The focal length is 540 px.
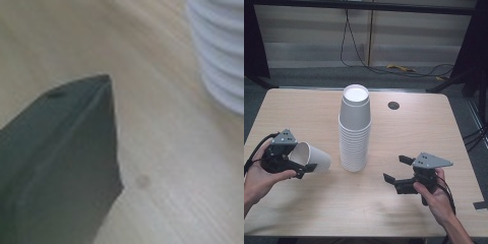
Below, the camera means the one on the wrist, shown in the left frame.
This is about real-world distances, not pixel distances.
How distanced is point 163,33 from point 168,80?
39 mm

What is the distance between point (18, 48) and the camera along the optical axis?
31.5 cm

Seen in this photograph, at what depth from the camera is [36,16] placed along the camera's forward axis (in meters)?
0.336

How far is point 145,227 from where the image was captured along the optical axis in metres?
0.208

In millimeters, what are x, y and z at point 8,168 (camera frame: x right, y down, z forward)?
(-13, 5, 74)

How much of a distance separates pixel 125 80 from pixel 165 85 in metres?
0.021

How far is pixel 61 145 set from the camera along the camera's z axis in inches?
3.16

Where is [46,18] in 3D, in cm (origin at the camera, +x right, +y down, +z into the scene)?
(-4.1, -6.0, 33.0)

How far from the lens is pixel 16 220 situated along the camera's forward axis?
7.1 cm

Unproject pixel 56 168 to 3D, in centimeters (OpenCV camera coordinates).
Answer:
(-0.8, 0.6, 7.9)

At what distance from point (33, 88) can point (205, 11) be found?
110 mm

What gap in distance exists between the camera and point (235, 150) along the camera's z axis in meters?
0.220

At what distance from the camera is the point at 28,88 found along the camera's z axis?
287 millimetres

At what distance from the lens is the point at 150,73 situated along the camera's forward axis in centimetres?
27.0

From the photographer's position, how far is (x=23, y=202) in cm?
7.1
